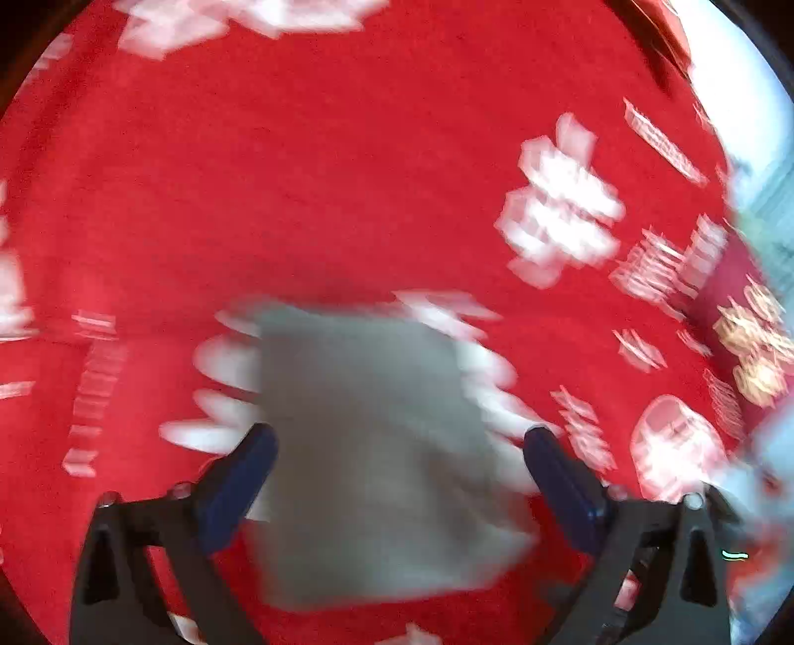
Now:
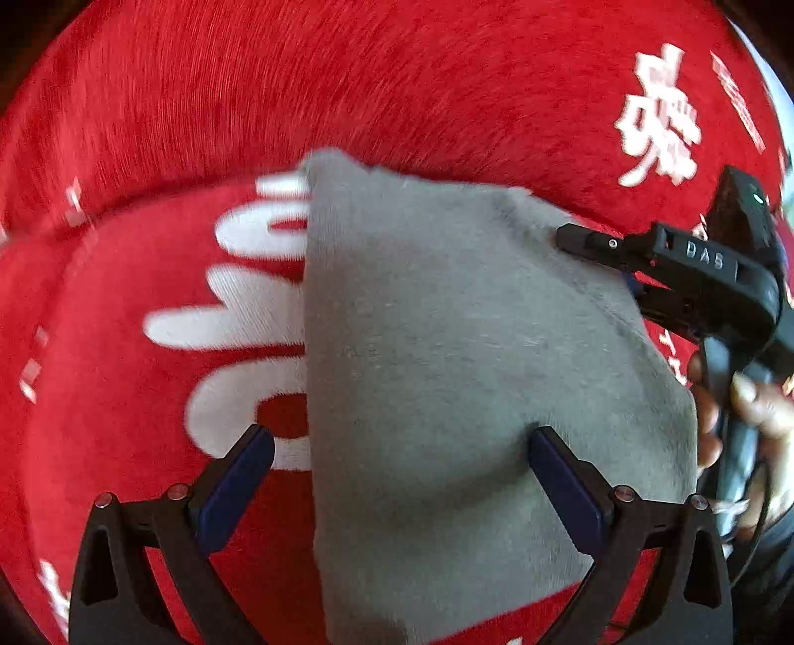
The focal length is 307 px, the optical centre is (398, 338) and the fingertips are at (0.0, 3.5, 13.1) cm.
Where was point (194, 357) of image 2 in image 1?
[197, 454]
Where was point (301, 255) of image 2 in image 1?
[257, 382]
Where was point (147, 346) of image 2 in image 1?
[163, 444]
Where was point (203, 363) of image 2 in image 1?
[202, 457]
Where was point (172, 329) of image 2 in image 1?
[179, 432]
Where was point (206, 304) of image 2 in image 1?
[198, 413]
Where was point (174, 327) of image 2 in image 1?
[180, 431]
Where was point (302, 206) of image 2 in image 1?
[255, 344]
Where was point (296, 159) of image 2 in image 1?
[246, 312]
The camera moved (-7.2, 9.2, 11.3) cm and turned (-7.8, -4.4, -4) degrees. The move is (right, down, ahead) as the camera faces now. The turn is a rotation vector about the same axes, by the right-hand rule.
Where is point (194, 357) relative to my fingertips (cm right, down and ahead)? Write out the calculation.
Match in image 1: (197, 454)
Lens distortion: too large to triangulate
Depth ≈ 13.7 cm
Right of the camera ≈ -10.8 cm
Down from the camera ≈ 1.1 cm
From the fingertips = (right, down, depth) − fingertips = (-10.8, 1.1, 13.7) − (0.0, 3.5, 13.1) = (-10.8, -2.4, 0.6) cm
Between the fingers? no
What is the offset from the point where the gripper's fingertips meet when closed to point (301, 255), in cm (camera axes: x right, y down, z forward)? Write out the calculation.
Match in image 1: (257, 382)
Lens distortion: too large to triangulate
Depth ≈ 18.3 cm
Right of the camera ≈ -6.1 cm
Down from the camera ≈ -5.2 cm
From the fingertips = (right, down, depth) − fingertips = (-6.1, -5.2, 18.3) − (0.0, 3.5, 13.1) = (-6.1, -8.7, 5.2) cm
Between the fingers? no
